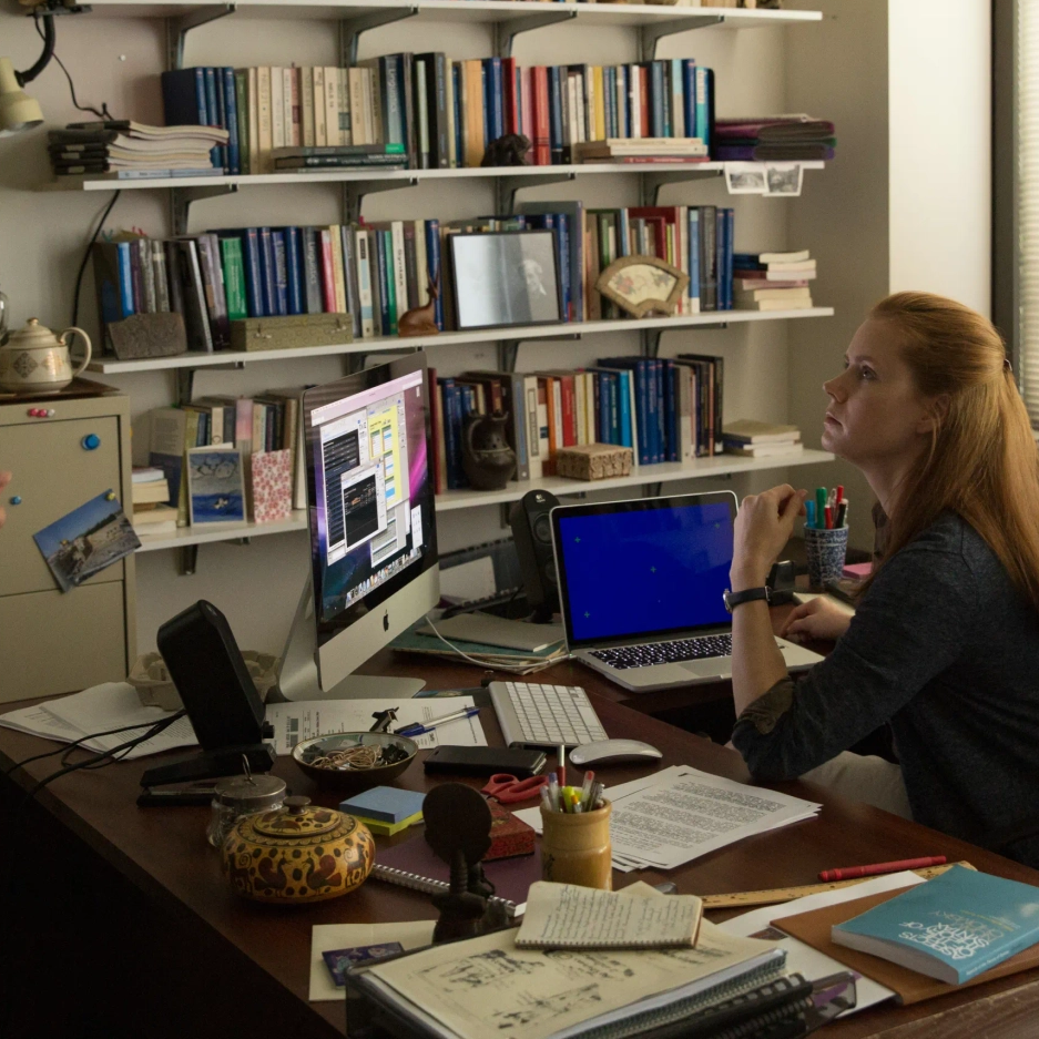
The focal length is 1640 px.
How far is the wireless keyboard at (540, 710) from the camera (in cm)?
230.9
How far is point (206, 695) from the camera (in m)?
2.072
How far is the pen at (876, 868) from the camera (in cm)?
174.0
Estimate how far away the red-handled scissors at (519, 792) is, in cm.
200.4
